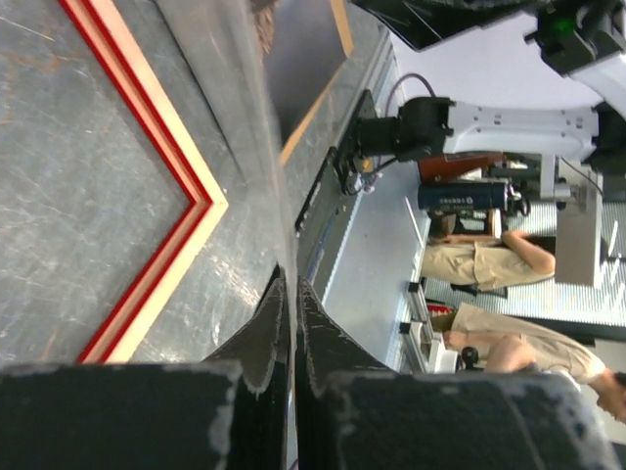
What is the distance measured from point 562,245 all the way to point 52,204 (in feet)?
3.71

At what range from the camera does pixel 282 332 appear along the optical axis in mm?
97

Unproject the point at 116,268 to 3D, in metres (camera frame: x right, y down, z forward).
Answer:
(-0.142, 0.024, 0.301)

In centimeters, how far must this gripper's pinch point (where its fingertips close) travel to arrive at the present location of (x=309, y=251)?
42.1

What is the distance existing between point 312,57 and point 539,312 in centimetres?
415.9

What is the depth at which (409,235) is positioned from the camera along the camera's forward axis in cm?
102.2

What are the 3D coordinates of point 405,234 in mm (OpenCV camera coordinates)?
(214, -1, 997)

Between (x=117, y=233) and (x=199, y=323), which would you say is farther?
(x=199, y=323)

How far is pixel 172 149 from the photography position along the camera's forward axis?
0.33m

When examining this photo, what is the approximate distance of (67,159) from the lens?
26.6 cm

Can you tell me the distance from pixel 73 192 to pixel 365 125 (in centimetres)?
50.0

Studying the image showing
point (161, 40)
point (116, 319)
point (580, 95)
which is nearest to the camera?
point (116, 319)

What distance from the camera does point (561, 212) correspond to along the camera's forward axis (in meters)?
1.08

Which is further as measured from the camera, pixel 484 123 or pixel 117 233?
pixel 484 123

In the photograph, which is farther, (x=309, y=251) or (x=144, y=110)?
(x=309, y=251)

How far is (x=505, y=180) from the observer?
1038mm

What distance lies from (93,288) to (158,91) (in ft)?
0.49

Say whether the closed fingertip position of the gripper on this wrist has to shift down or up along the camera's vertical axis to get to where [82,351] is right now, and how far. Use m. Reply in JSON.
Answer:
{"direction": "down", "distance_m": 0.059}

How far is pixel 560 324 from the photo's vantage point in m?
3.93

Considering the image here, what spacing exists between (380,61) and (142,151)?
625 millimetres

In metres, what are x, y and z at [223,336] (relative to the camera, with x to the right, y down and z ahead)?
(-0.088, 0.099, 0.412)

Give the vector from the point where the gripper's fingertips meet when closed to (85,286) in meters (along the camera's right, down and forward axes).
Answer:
(-0.146, 0.016, 0.130)

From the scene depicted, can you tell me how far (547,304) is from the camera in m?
4.01

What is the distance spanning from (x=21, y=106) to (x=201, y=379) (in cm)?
27.6

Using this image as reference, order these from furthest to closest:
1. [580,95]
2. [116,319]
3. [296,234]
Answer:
[580,95], [296,234], [116,319]

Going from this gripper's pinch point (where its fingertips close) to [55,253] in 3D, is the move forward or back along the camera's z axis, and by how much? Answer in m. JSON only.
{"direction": "forward", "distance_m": 0.111}

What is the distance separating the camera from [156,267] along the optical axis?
32.3cm
